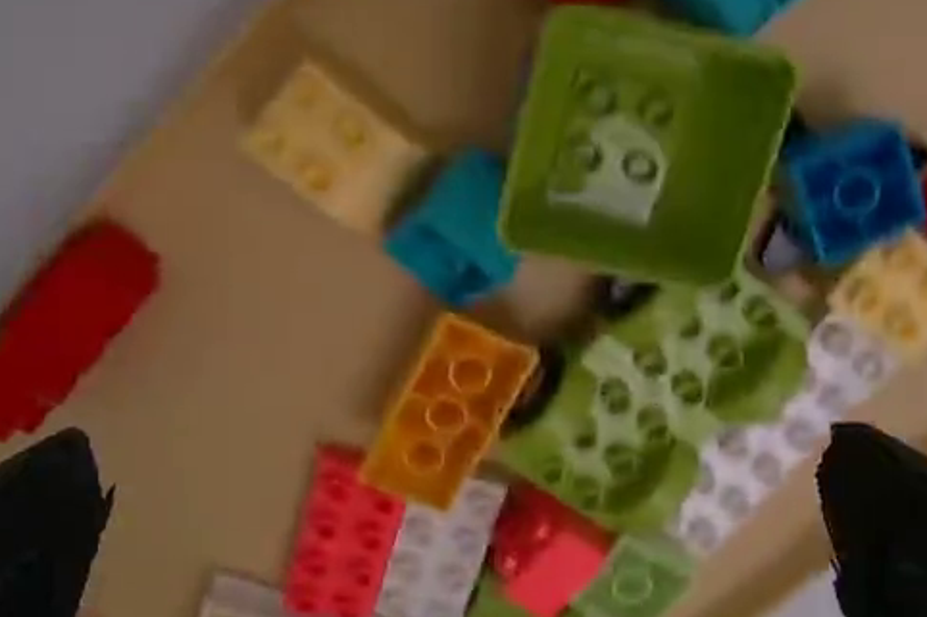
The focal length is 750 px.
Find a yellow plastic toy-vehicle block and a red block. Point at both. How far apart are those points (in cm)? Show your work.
Yellow plastic toy-vehicle block: at (447, 416), depth: about 23.5 cm
Red block: at (349, 527), depth: about 25.8 cm
Gap in the image plane: about 5.7 cm
Depth gap = 25.8 - 23.5 = 2.3 cm
Distance = sqrt(gap in the image plane^2 + depth gap^2) = sqrt(5.7^2 + 2.3^2) = 6.1 cm
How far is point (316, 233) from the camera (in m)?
0.241
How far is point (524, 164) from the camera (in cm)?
19.5
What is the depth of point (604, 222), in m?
0.208
